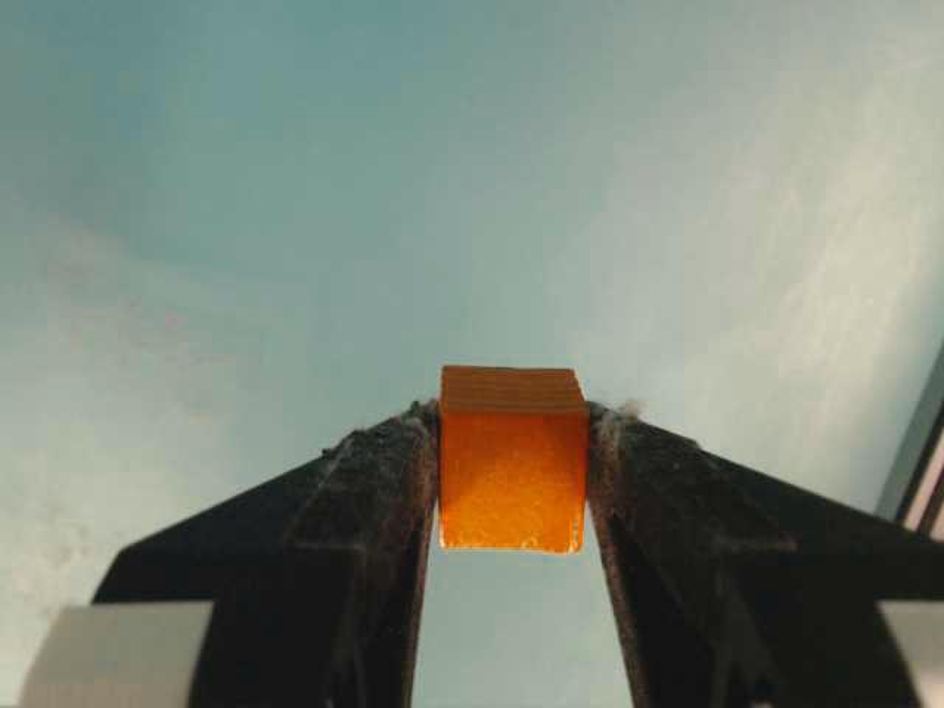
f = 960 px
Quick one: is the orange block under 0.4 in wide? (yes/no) No.
